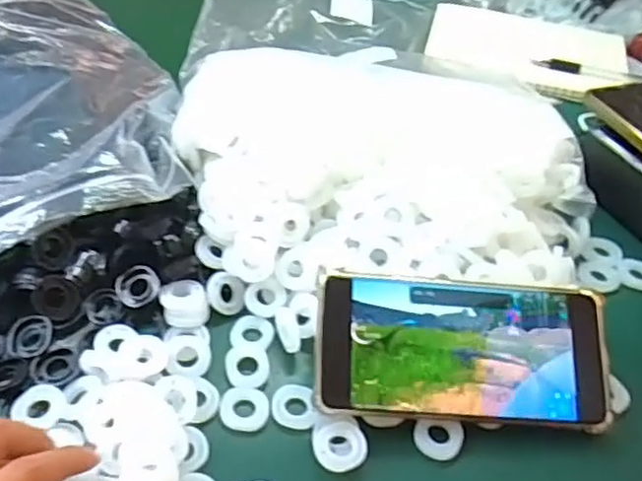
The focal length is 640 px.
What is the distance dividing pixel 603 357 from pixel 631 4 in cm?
48.2

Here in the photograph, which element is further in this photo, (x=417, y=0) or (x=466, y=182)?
(x=417, y=0)

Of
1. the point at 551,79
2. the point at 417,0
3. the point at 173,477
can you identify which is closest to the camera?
the point at 173,477

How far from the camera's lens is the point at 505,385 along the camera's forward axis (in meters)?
0.362

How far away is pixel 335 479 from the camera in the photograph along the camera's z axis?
0.340 meters

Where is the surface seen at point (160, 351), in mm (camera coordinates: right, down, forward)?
(-94, 64, 368)

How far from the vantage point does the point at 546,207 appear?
47.0 centimetres

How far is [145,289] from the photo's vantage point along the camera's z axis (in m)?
0.392

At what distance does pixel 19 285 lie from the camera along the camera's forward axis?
0.376 metres

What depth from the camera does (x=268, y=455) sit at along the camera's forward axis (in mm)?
342

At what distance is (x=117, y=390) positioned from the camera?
34.5cm

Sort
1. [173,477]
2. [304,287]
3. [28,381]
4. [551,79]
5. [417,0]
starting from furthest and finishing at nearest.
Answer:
[417,0] > [551,79] > [304,287] > [28,381] > [173,477]

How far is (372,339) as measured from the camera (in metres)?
0.360

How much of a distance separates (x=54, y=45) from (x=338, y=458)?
333 mm

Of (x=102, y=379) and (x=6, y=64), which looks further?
(x=6, y=64)

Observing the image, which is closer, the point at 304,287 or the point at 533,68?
the point at 304,287

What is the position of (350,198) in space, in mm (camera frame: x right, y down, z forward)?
(20, -29, 438)

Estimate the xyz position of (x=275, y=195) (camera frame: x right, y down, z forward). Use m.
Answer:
(-0.031, -0.031, 0.435)

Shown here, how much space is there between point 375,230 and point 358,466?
15.2 centimetres

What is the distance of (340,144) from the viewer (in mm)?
462

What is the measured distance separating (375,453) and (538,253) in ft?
0.552

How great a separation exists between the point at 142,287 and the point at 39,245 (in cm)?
6.8

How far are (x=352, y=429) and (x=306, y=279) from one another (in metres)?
0.101
